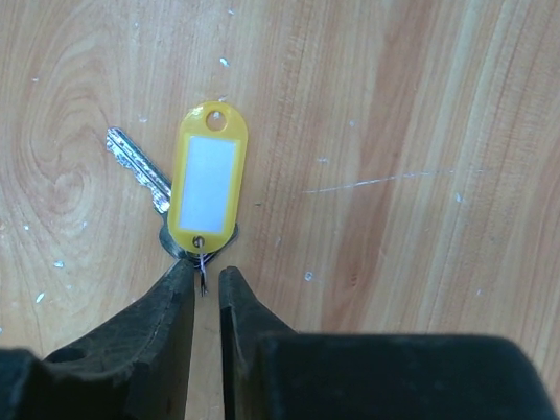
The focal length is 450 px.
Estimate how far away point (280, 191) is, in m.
0.148
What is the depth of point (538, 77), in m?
0.143
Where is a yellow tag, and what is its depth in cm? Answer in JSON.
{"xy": [210, 148], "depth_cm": 14.2}
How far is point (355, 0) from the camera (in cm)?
13.7
